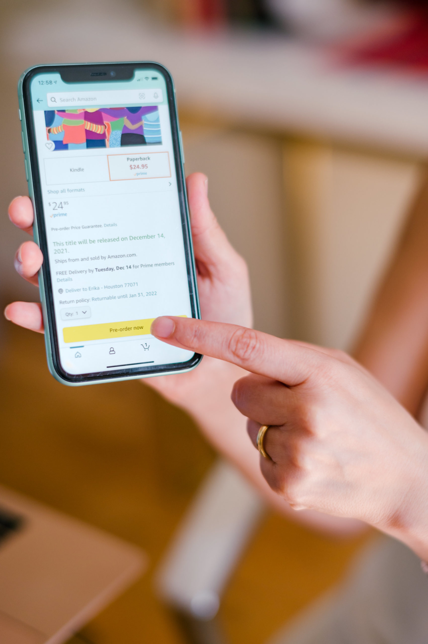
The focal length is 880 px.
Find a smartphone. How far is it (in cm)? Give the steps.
Location: (108, 216)
Endpoints: (95, 64), (121, 378)
Size in pixels = √((121 - 95)² + (378 - 64)²) = 315 px
Actual size ≈ 14.6 cm
Distance from the camera = focal length · actual size / size in pixels = 880 · 14.6 / 315 = 40.8 cm
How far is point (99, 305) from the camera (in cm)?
40.3
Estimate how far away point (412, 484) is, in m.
0.379
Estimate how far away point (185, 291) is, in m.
0.413
